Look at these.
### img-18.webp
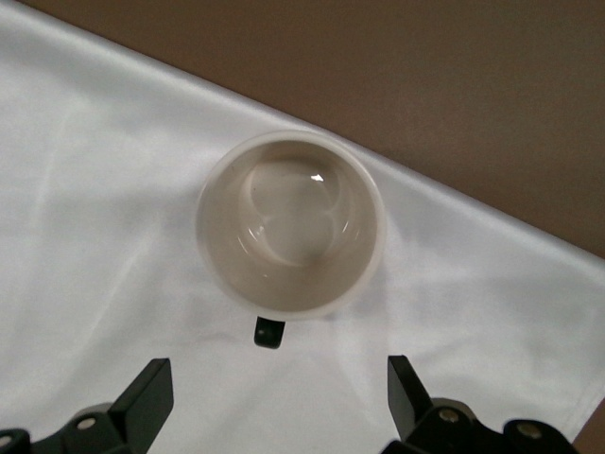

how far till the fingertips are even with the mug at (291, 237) ~10.4 cm.
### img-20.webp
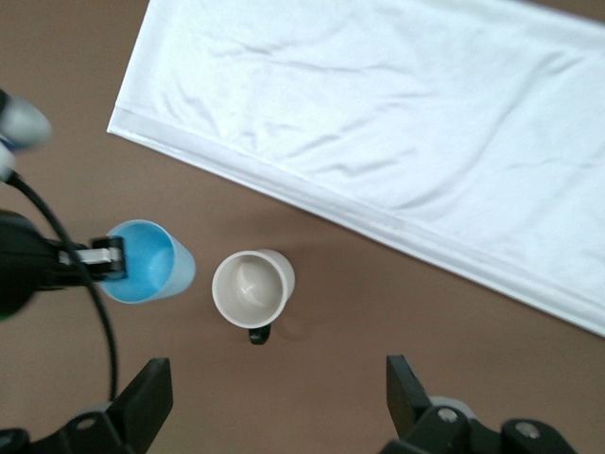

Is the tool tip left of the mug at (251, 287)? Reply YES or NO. NO.
